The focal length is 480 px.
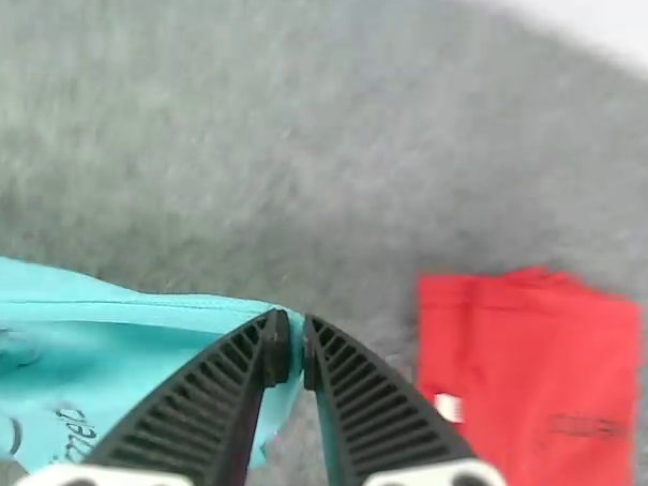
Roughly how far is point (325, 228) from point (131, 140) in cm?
14.0

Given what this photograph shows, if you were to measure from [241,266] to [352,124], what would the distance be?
130mm

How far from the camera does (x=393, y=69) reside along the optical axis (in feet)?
1.197

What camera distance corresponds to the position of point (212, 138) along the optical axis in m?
0.329

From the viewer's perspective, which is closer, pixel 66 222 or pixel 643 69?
pixel 66 222

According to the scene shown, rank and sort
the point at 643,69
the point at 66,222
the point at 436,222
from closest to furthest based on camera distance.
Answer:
the point at 66,222 < the point at 436,222 < the point at 643,69

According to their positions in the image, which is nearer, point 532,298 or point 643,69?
point 532,298

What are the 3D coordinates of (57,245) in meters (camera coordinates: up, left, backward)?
(-0.002, 0.163, -0.298)

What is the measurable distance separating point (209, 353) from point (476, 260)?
278 mm

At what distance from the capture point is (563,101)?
389mm

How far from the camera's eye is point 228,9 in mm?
348

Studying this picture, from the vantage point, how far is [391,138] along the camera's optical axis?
0.355 metres

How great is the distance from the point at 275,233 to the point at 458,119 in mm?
167

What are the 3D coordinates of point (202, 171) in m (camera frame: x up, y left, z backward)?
(0.048, 0.081, -0.324)

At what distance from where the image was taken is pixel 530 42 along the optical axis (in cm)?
38.9

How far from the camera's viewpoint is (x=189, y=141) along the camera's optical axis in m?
0.326

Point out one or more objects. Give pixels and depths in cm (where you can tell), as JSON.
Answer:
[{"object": "teal shirt", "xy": [92, 354]}, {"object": "folded red shirt", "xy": [531, 363], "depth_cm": 31.4}]

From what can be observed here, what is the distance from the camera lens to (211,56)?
1.114ft
